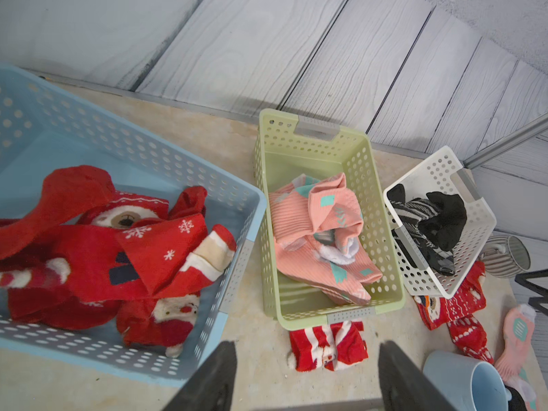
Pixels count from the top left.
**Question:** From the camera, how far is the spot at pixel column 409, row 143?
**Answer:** 590 mm.

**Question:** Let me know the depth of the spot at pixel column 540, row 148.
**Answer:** 532 mm.

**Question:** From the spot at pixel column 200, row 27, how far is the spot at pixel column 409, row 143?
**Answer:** 535 mm.

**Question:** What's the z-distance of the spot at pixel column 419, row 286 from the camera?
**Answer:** 390 mm.

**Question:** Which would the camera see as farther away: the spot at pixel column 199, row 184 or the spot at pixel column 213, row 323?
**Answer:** The spot at pixel column 199, row 184.

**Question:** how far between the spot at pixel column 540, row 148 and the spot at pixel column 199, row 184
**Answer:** 836 mm.

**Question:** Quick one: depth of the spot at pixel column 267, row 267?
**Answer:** 316 mm.

